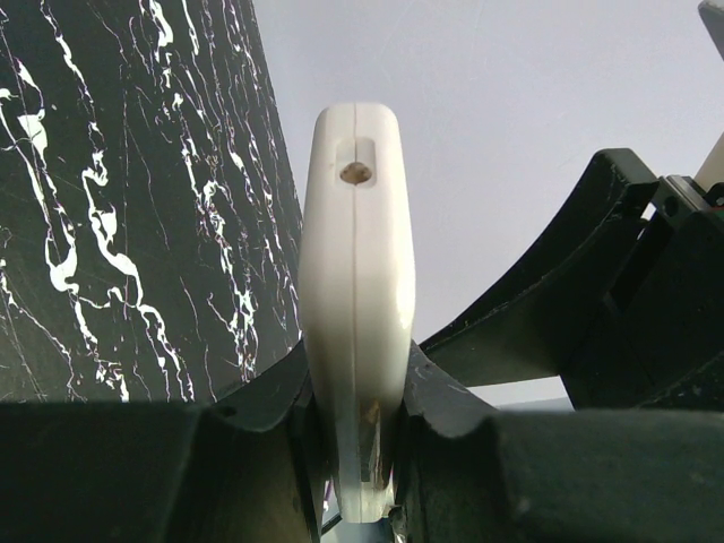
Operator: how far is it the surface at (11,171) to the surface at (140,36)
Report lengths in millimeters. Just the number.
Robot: 177
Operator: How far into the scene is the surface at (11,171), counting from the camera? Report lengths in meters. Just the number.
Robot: 0.21
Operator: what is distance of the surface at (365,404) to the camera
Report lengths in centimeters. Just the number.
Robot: 8
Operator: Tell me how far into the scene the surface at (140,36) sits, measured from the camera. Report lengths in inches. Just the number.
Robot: 13
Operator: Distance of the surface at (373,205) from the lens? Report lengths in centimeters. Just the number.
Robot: 7
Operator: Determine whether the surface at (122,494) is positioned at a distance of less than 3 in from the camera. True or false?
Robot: True
